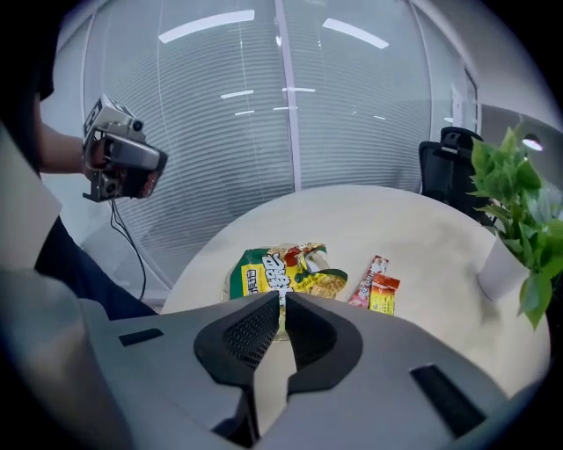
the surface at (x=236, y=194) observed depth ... 23 in
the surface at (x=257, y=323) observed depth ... 2 in
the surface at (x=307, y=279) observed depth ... 6 in
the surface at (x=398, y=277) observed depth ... 7 in
